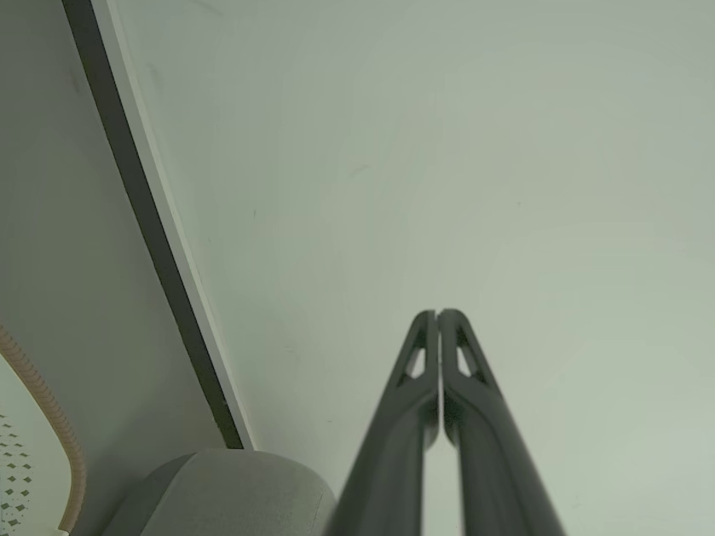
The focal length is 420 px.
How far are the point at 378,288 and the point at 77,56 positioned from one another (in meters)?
0.54

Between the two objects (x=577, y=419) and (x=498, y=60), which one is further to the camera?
(x=577, y=419)

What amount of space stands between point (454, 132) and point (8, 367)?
21.84 inches

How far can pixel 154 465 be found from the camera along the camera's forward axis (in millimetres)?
786

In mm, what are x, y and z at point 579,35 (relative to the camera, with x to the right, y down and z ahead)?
(282, -300, 499)

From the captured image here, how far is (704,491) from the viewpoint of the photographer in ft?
2.73

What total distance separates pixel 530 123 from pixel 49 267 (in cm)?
67.0

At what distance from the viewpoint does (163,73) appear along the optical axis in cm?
63.3

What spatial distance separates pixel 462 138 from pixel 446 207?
0.349 ft

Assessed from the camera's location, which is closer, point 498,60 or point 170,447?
point 498,60

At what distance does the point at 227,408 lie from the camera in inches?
37.15

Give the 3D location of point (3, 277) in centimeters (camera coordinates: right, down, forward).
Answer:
(-40.7, 1.2, 53.9)

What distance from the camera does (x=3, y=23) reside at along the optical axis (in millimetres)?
536

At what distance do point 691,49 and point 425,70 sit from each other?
345 mm

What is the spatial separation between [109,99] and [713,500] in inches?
58.17

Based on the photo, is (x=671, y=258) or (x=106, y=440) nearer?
(x=671, y=258)

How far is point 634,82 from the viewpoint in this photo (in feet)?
1.66

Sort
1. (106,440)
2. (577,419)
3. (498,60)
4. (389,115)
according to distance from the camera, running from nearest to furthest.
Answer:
(498,60) < (389,115) < (106,440) < (577,419)

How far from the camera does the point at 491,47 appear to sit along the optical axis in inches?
20.87

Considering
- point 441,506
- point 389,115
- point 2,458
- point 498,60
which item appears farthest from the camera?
point 441,506

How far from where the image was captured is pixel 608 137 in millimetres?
545

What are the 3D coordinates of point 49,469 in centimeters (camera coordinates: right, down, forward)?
(-30.5, 20.1, 44.4)

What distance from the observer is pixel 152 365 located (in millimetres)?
787
